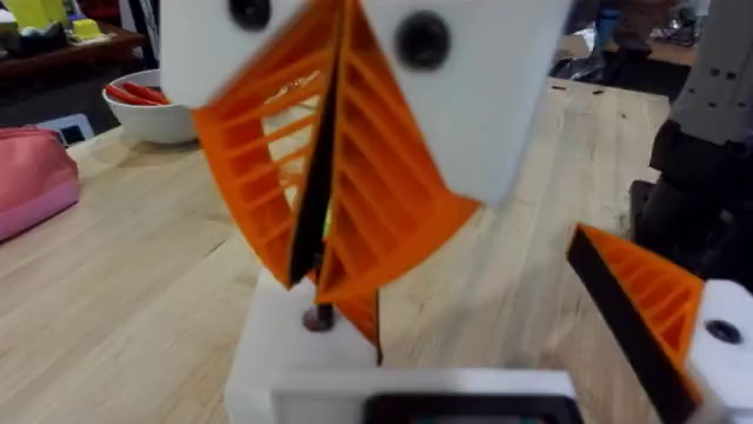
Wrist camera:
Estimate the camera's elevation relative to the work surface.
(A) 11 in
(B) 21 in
A
